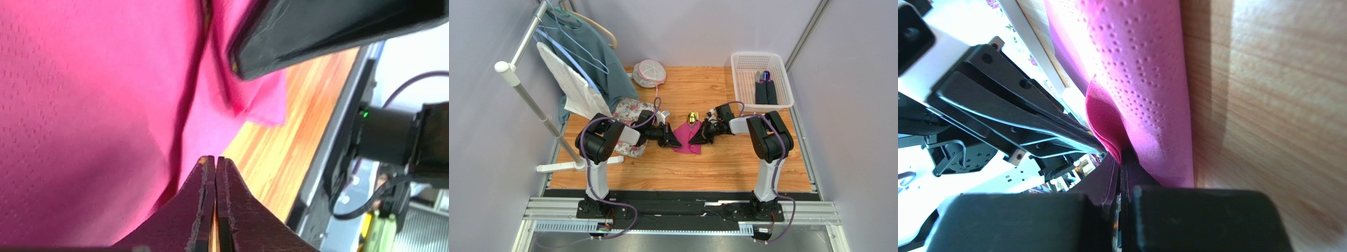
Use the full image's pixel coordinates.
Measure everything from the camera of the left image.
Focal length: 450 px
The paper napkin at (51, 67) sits 67 millimeters from the gripper's fingertips.
